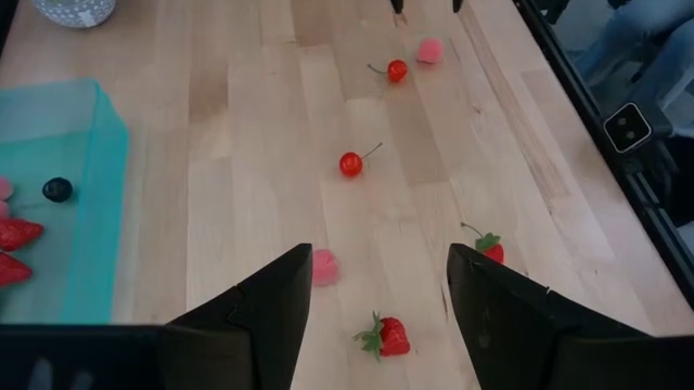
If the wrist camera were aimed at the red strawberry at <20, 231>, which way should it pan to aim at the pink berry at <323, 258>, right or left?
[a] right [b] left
[a]

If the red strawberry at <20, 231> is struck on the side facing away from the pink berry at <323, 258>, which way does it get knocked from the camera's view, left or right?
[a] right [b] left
[a]

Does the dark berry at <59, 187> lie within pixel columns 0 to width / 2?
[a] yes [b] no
[a]

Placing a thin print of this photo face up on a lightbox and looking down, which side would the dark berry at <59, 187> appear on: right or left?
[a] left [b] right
[a]

